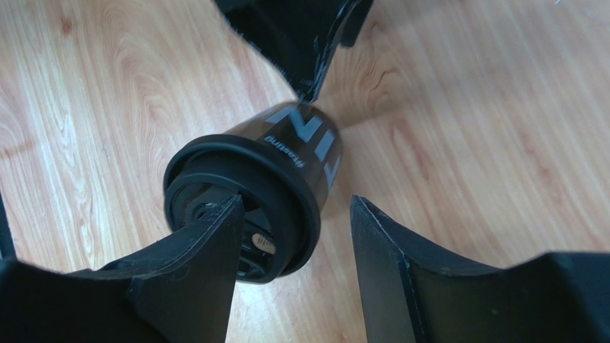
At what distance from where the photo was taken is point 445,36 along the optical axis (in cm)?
25.3

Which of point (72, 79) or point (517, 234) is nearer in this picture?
point (517, 234)

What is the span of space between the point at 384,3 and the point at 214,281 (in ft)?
0.824

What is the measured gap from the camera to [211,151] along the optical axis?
152 millimetres

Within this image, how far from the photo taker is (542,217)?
0.777ft

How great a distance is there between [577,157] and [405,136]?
0.392 feet

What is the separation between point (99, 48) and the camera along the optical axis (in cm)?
29.6

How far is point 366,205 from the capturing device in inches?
5.10

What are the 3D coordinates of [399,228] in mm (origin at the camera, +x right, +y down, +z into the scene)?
(30, 18, 105)

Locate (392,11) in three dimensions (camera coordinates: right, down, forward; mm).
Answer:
(70, -128, 260)

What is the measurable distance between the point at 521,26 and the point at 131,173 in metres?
0.337

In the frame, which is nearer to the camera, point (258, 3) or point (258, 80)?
point (258, 3)

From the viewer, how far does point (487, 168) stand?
244mm

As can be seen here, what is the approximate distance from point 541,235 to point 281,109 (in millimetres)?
204

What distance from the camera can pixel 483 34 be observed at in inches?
9.81

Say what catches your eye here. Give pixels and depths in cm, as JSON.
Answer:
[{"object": "takeout coffee", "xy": [305, 140], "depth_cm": 17.8}]

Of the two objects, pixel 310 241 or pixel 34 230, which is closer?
pixel 310 241

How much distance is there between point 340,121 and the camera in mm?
261
